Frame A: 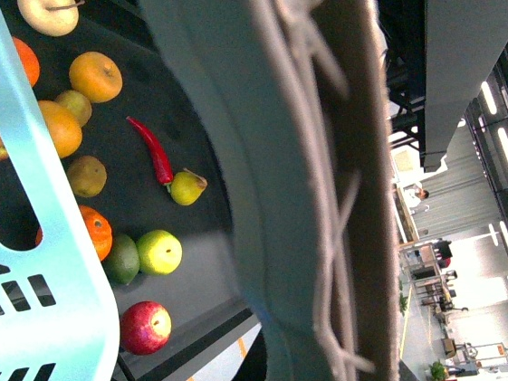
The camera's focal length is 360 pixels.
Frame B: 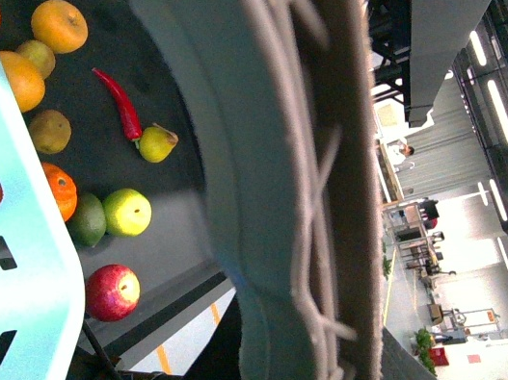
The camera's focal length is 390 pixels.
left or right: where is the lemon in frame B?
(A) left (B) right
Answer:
(A)
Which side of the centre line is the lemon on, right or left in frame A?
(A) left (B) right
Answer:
(A)
